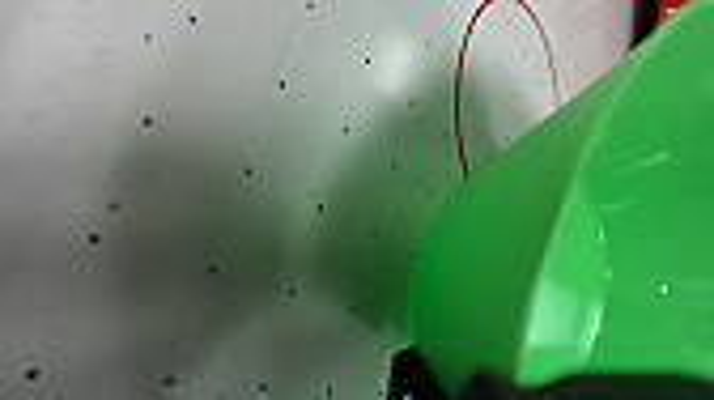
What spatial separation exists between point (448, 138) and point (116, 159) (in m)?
0.12

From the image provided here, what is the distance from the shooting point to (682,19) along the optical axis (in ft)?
0.29

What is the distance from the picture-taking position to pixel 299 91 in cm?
10.9

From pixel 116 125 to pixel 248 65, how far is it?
3.4cm

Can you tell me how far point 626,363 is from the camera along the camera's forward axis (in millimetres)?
174

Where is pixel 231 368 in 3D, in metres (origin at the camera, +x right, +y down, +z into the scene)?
(-0.032, 0.043, 0.098)

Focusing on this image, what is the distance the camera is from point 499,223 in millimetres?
89

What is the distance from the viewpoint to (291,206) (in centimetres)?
10.8

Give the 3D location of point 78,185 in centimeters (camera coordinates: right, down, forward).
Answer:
(-5.4, -0.3, 7.4)

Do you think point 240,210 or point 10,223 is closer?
point 10,223

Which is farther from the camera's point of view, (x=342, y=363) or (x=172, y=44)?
(x=342, y=363)

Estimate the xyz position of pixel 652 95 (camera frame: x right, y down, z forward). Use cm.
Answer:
(10.3, -3.6, 13.4)

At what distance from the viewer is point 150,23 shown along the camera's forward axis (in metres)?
0.08

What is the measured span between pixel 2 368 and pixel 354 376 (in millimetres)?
91

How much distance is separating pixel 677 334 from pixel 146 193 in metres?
0.21

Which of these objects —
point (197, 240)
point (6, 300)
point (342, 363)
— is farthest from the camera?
point (342, 363)

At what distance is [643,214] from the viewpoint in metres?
0.17

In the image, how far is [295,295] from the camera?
0.11 m

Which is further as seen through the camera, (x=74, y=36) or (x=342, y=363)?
(x=342, y=363)

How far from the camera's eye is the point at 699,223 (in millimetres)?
163

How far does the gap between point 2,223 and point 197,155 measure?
0.04 m

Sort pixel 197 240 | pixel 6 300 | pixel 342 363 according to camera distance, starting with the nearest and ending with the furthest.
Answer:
pixel 6 300
pixel 197 240
pixel 342 363

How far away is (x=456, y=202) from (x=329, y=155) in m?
0.05
